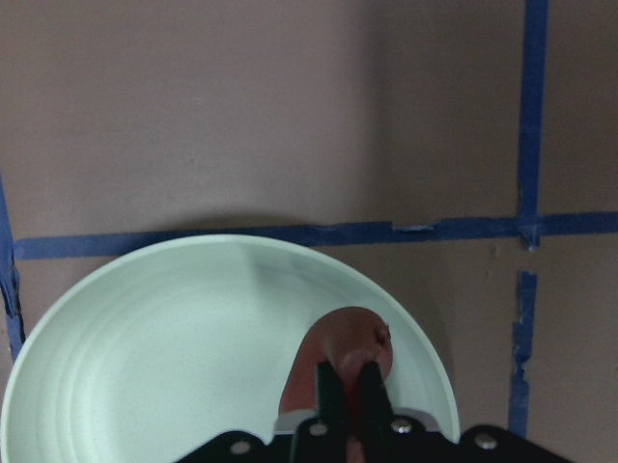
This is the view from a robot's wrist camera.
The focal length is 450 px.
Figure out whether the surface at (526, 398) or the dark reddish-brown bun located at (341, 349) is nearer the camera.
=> The dark reddish-brown bun located at (341, 349).
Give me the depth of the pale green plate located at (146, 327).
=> 20 centimetres.
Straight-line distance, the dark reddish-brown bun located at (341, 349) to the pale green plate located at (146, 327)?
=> 10 centimetres.
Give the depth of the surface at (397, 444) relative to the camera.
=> 11 centimetres.
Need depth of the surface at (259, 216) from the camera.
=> 20 centimetres.
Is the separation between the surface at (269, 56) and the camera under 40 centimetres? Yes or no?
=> Yes.
